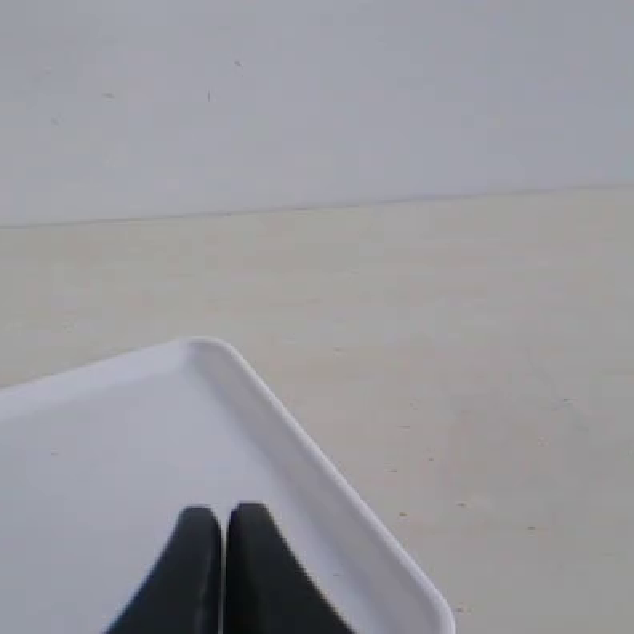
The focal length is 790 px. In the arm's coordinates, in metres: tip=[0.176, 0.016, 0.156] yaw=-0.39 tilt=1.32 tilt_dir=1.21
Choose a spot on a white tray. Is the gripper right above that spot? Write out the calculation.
White tray: pixel (40, 482)
Where the gripper would land: below the picture
Offset right in the picture ≈ -0.112 m
Offset up in the picture ≈ 0.218 m
Picture right, in the arm's axes = (cos(yaw), sin(yaw)) = (cos(-0.39), sin(-0.39)) = (0.925, -0.380)
Picture up, in the arm's axes = (-sin(yaw), cos(yaw)) = (0.380, 0.925)
Move = offset right × picture right + offset up × picture up = -0.112 × (0.925, -0.380) + 0.218 × (0.380, 0.925) = (-0.021, 0.244) m
Target = tip + move = (0.176, 0.016) + (-0.021, 0.244) = (0.155, 0.260) m
Distance to move = √((-0.021)² + 0.244²) = 0.245 m
Lined up (within 0.02 m)? 0.245 ≥ 0.02, so no
